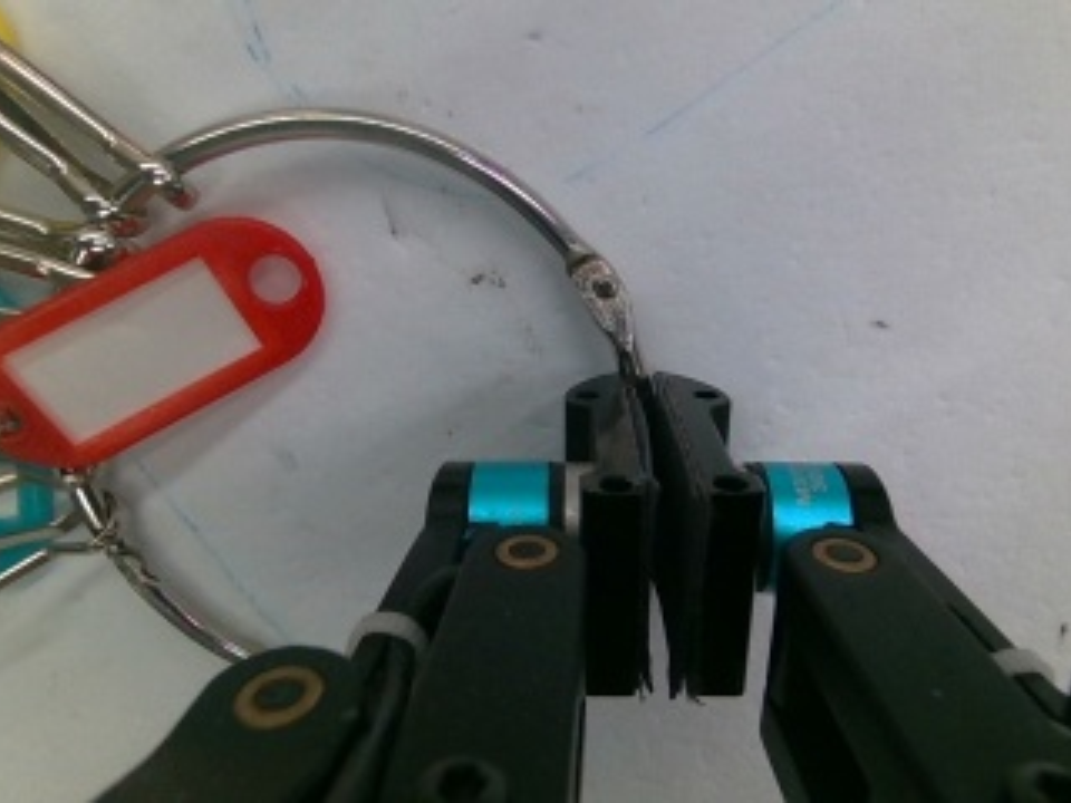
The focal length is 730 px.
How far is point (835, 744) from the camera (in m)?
0.067
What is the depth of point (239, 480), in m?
0.110
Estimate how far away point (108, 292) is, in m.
0.093
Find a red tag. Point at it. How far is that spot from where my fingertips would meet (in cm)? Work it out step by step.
Where the fingertips would meet: at (631, 449), depth ≈ 11.4 cm
Red tag: at (88, 373), depth ≈ 9.5 cm
Forward = object depth − fingertip depth = 9.5 − 11.4 = -1.9 cm
Right of the fingertips ≈ -7.3 cm
Down from the fingertips ≈ -1.1 cm
Straight-line distance = √(forward² + right² + down²) = √((-1.9)² + (-7.3)² + (-1.1)²) = 7.6 cm
